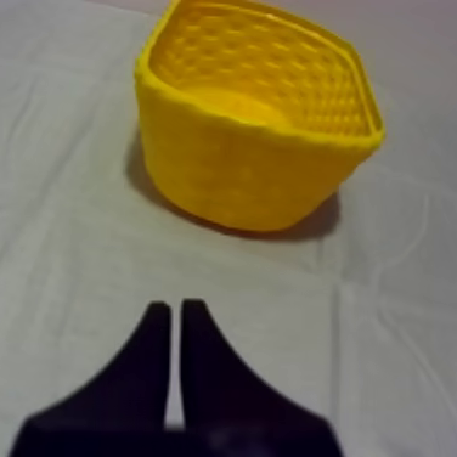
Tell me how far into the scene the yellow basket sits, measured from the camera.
The yellow basket sits about 0.467 m away.
